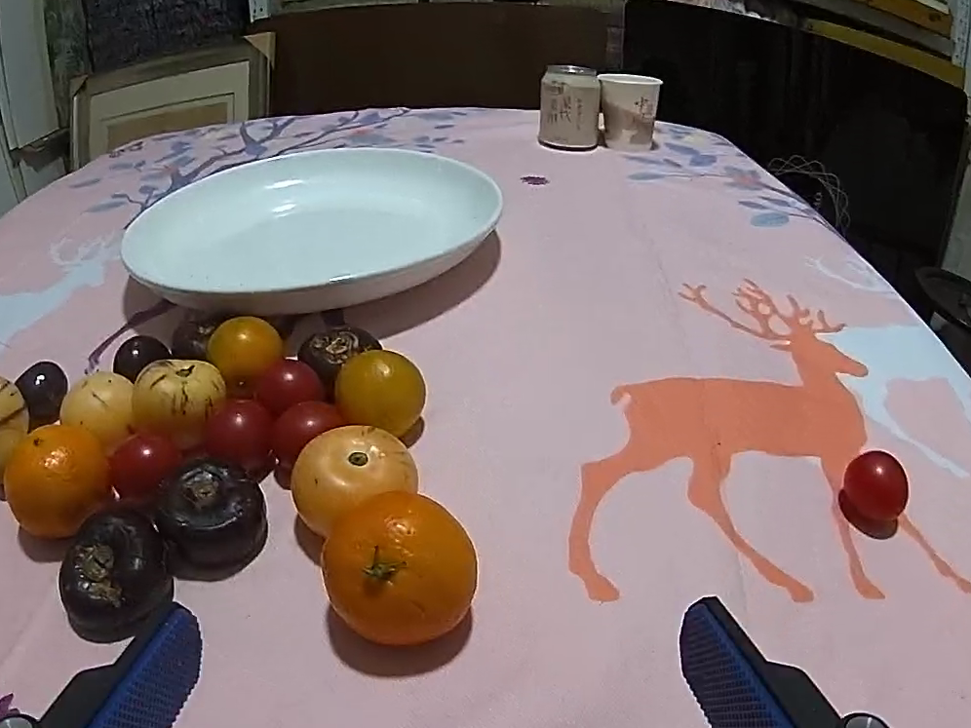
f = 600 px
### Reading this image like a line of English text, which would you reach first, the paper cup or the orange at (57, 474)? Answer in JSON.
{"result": "the orange"}

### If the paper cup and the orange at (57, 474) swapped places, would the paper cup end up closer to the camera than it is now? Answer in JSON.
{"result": "yes"}

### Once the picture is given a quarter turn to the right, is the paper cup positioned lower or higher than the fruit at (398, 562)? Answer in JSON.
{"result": "lower"}

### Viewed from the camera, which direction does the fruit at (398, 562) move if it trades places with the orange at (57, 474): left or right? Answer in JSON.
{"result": "left"}

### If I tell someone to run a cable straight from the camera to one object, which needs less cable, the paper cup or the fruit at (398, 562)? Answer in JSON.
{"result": "the fruit"}

